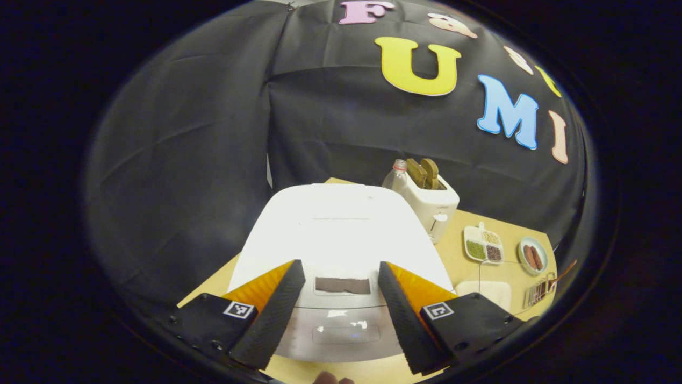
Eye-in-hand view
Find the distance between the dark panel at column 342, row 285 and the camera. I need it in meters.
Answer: 0.15 meters
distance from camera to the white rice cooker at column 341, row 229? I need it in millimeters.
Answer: 227 millimeters
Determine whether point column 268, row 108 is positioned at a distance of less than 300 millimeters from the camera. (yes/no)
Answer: no
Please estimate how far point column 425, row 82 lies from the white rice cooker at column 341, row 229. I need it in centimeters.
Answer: 66 centimeters
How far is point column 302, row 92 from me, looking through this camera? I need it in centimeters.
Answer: 64 centimeters
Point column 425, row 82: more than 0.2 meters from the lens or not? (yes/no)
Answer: yes
